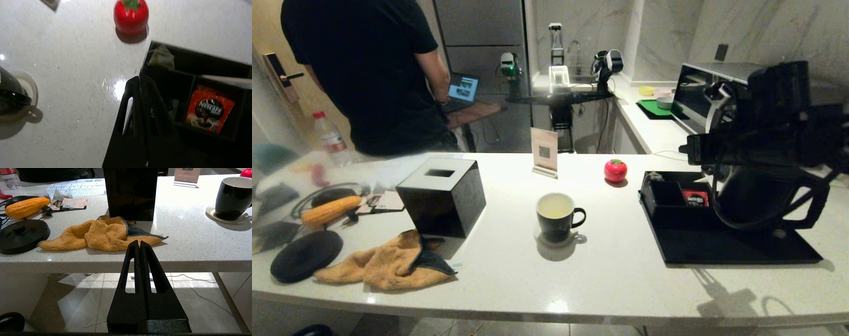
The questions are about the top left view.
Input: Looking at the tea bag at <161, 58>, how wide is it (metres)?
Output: 0.036
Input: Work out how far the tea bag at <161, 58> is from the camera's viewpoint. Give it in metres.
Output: 0.275
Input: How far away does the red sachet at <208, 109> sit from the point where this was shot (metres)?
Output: 0.294
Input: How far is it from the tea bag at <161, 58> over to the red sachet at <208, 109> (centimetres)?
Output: 11.8
